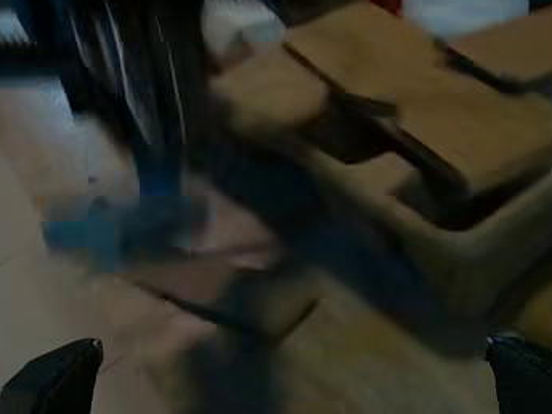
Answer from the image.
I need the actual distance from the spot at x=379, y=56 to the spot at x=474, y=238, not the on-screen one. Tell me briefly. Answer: It's about 3.6 inches.
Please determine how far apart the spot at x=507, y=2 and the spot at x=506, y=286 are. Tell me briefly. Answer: Roughly 4.2 inches in a straight line.
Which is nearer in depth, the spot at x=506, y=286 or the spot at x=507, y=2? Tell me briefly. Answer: The spot at x=506, y=286 is nearer the lens.
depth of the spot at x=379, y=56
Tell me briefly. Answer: Estimated at 9.6 inches.
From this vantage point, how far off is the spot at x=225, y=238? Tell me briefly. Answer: Looks like 11.3 inches.
